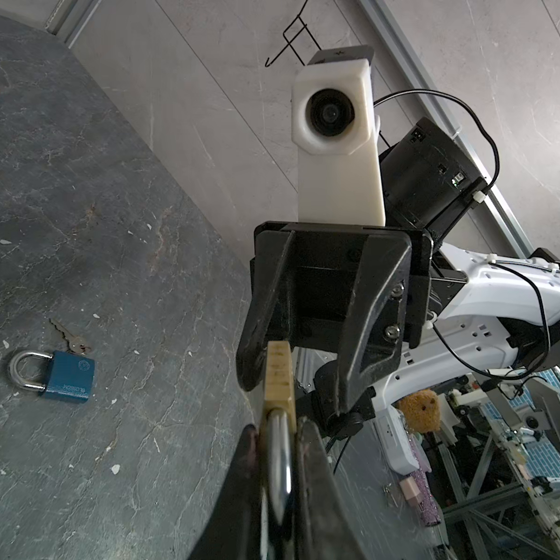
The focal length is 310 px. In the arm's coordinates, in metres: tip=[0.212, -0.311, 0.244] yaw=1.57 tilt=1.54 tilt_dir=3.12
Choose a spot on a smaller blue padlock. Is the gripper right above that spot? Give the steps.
Smaller blue padlock: pixel (70, 371)
Spot straight below the gripper: below the picture
Error right in the picture ≈ -0.041 m
Error up in the picture ≈ 0.143 m
Picture right, in the arm's axes = (cos(yaw), sin(yaw)) = (cos(1.57), sin(1.57)) = (0.001, 1.000)
Picture up, in the arm's axes = (-sin(yaw), cos(yaw)) = (-1.000, 0.001)
Move = error right × picture right + error up × picture up = -0.041 × (0.001, 1.000) + 0.143 × (-1.000, 0.001) = (-0.143, -0.041) m
New position = tip + move = (0.212, -0.311) + (-0.143, -0.041) = (0.069, -0.352) m
Distance to move = √((-0.143)² + (-0.041)²) = 0.149 m
Lined up (within 0.02 m)? 0.149 ≥ 0.02, so no
